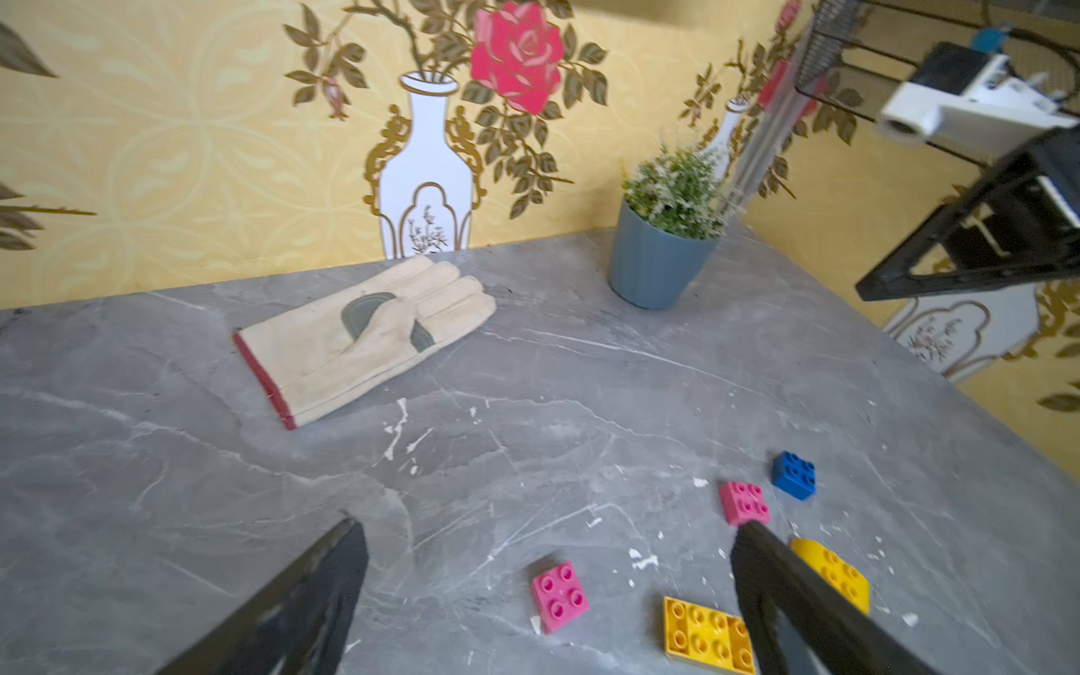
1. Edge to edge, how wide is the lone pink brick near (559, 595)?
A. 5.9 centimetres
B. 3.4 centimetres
B
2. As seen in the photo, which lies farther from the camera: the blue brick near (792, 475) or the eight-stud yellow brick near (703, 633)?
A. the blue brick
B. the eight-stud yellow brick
A
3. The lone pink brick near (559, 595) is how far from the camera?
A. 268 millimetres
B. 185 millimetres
A
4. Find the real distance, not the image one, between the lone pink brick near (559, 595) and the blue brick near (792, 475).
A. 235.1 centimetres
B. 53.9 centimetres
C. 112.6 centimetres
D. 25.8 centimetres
D
